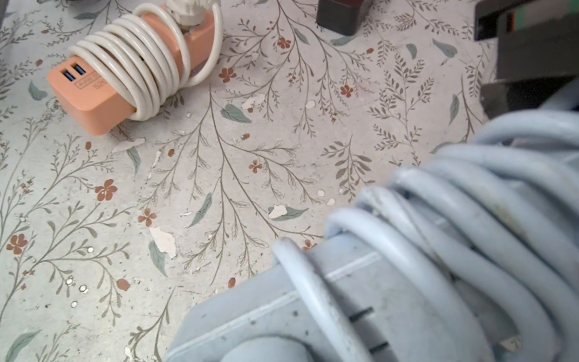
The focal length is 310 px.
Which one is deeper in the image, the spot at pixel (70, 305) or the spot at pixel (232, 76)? spot at pixel (232, 76)
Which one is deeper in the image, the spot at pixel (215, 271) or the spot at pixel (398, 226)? spot at pixel (215, 271)
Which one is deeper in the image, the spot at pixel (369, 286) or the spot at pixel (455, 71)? spot at pixel (455, 71)
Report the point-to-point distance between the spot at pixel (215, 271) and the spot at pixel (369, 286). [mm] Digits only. 179
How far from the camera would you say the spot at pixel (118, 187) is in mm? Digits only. 271
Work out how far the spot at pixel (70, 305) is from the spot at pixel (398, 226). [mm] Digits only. 250
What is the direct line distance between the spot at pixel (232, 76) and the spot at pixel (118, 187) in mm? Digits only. 158
